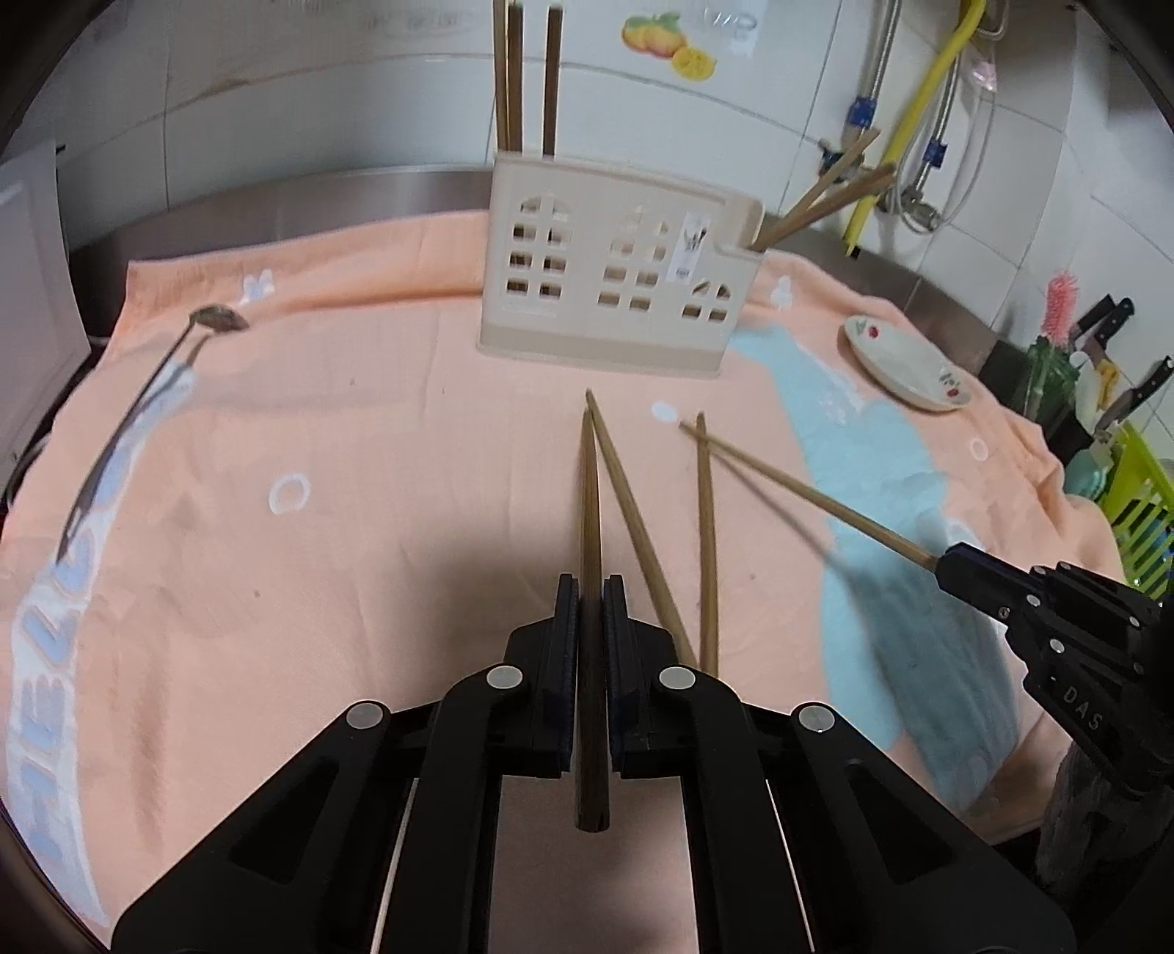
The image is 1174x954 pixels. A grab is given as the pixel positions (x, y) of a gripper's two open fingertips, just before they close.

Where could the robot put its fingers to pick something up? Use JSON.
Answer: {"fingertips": [[757, 479], [838, 529]]}

